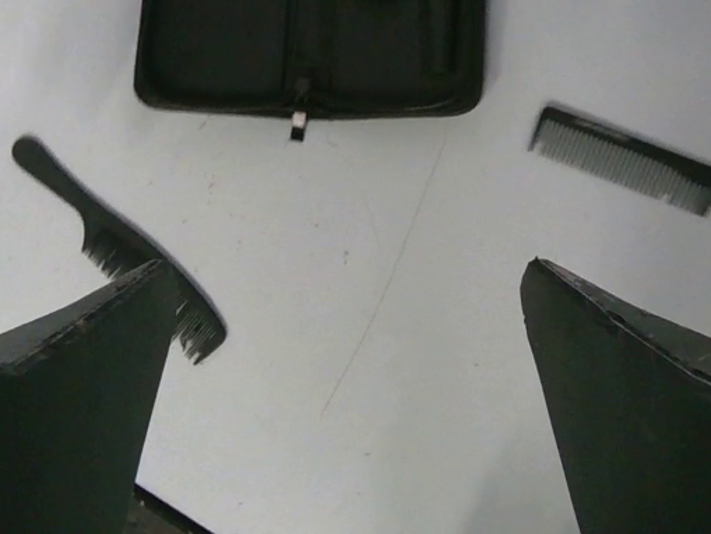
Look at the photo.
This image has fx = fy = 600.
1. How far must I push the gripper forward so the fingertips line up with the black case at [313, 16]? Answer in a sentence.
The black case at [313, 16] lies ahead of the gripper tips, along the gripper axis, by 9.6 inches.
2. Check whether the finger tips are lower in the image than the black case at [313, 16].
Yes.
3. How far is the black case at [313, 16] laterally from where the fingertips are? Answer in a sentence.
Measured sideways from the fingers, the position of the black case at [313, 16] is 0.9 inches left.
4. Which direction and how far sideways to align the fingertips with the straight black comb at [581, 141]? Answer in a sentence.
To be in line with the straight black comb at [581, 141], the fingertips should slide 5.2 inches right.
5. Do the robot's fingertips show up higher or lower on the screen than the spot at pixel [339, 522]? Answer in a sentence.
In the picture, the robot's fingertips appear higher than the spot at pixel [339, 522].
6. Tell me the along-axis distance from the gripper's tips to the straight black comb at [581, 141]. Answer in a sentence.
The approach depth from the fingertips to the straight black comb at [581, 141] is about 6.3 inches.
